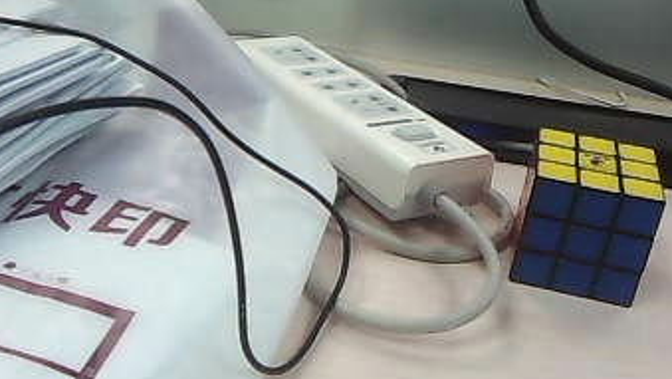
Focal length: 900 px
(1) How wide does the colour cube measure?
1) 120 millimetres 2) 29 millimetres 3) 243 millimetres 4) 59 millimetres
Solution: 4
